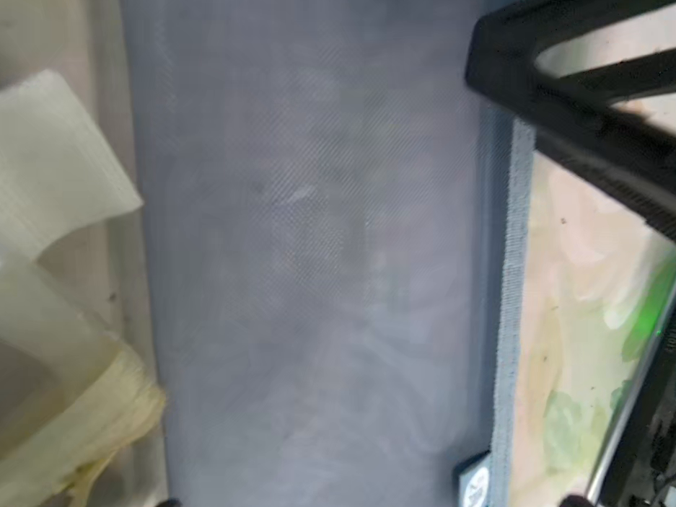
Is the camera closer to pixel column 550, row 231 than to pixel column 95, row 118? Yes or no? no
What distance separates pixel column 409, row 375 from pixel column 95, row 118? 3.8 in
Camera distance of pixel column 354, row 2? 3.9 in
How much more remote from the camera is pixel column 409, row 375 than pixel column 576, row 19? 1.8 in
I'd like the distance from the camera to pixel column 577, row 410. 8.2 in
